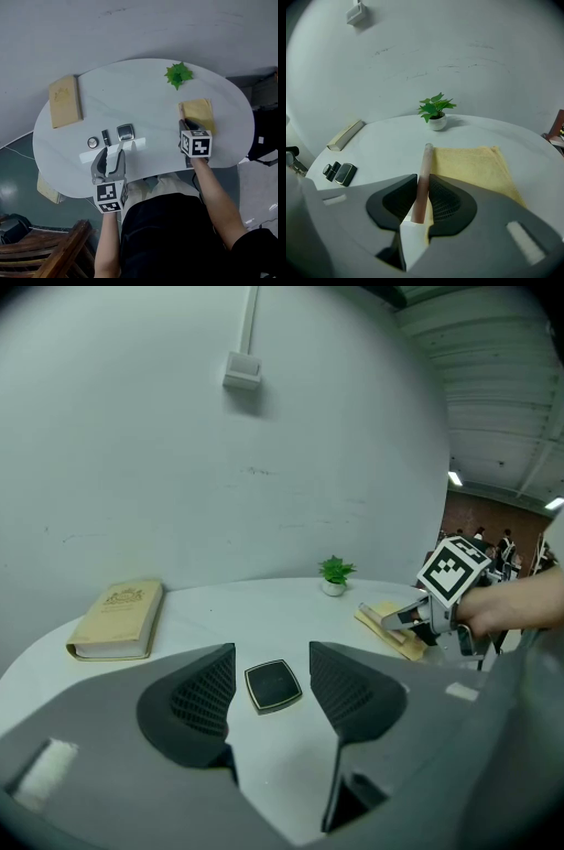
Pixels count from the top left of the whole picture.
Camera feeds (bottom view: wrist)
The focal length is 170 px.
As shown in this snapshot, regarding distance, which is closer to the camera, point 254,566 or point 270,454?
point 270,454

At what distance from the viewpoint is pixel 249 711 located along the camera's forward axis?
17.5cm

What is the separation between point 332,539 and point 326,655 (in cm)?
58.5

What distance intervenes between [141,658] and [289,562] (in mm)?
474

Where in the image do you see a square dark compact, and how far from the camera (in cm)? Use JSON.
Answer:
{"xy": [273, 686], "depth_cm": 19.6}

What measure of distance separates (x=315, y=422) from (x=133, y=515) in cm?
57.6

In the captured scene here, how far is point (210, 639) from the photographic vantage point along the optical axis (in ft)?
0.931

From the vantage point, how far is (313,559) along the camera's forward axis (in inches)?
23.98

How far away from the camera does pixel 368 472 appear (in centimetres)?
58.9

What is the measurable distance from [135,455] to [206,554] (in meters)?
0.305

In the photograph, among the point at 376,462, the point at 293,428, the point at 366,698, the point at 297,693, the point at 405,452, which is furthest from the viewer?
the point at 405,452

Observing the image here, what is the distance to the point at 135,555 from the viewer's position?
33.4 centimetres

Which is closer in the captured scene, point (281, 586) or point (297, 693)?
point (297, 693)

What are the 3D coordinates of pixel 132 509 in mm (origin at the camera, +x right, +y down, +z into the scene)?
(-351, -137, 296)

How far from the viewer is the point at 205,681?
0.209 ft

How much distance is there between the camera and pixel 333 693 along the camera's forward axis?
73 millimetres

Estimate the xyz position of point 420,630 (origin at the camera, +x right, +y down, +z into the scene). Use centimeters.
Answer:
(23.5, 10.6, 22.8)

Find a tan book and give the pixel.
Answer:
[119, 618]

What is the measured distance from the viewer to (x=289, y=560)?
55.9 cm
